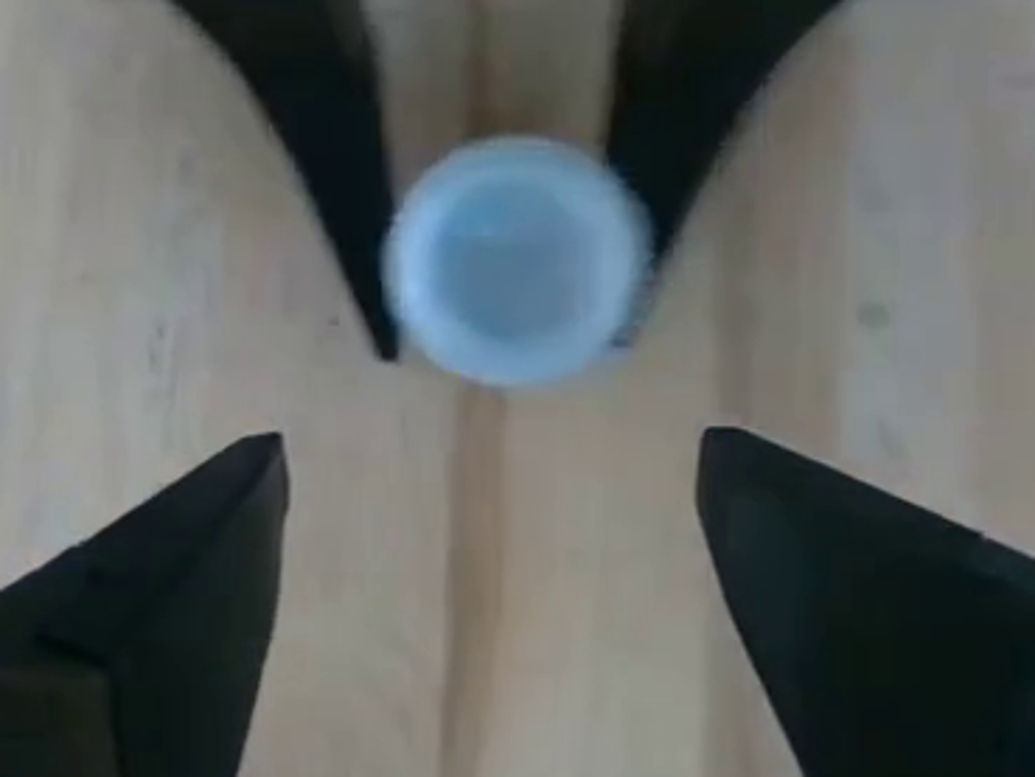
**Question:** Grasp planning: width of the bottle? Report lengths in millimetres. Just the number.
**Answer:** 33

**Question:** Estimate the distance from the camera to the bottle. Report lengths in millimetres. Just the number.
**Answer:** 118

